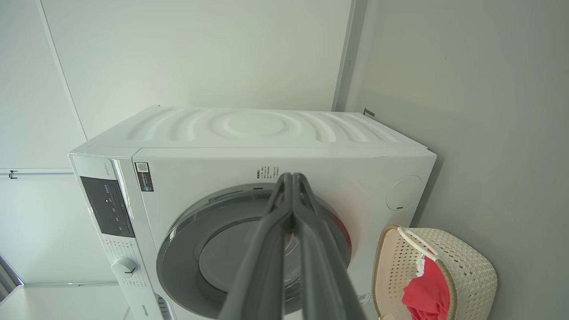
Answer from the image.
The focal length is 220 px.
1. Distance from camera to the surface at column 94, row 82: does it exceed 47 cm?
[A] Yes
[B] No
[A]
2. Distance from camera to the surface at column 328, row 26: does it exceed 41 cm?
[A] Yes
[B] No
[A]
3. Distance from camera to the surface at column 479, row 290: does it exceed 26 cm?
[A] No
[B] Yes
[B]
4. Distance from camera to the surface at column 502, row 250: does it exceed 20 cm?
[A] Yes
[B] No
[A]
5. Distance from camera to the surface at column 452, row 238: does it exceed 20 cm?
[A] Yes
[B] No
[A]
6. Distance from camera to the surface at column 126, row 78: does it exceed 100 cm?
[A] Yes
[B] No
[B]
